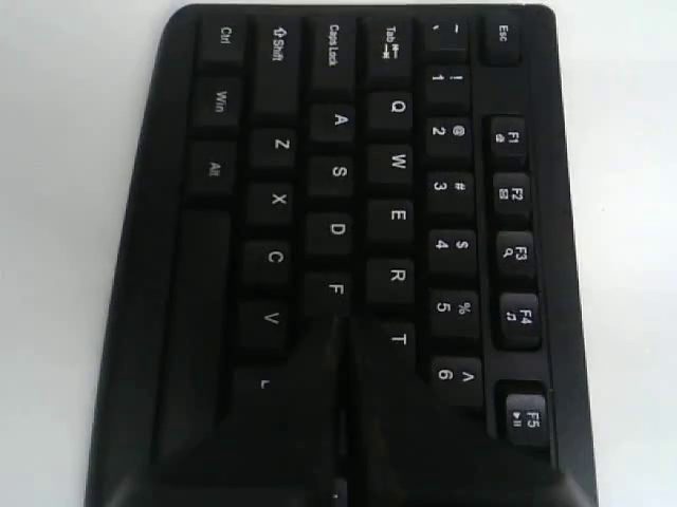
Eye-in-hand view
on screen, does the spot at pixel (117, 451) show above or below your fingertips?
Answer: below
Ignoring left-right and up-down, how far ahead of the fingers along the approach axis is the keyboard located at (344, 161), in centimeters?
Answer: ~6.4 cm
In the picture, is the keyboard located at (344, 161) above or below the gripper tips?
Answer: above
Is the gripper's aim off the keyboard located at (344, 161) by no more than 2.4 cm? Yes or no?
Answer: no
